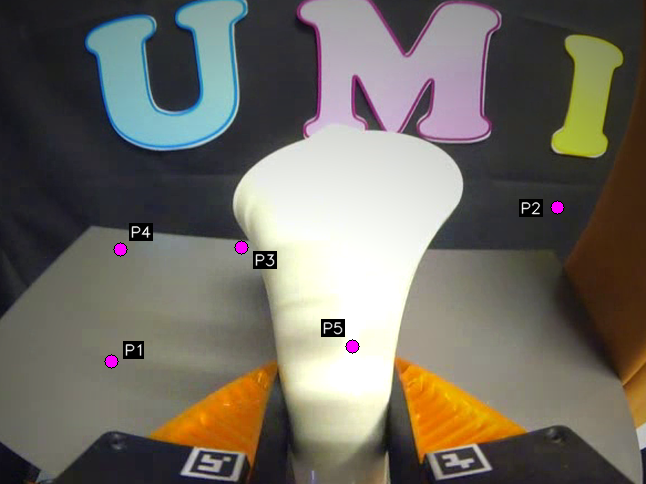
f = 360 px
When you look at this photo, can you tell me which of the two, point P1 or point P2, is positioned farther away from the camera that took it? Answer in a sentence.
Of point P1 and point P2, the one farther from the camera is point P2.

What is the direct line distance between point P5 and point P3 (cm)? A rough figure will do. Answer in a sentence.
The distance separating point P5 and point P3 is roughly 25 centimetres.

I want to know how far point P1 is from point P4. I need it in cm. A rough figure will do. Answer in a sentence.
Between point P1 and point P4, the distance is 15 centimetres.

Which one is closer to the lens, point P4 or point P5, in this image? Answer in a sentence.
Between point P4 and point P5, the one closer to the camera is point P5.

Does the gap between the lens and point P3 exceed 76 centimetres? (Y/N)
N

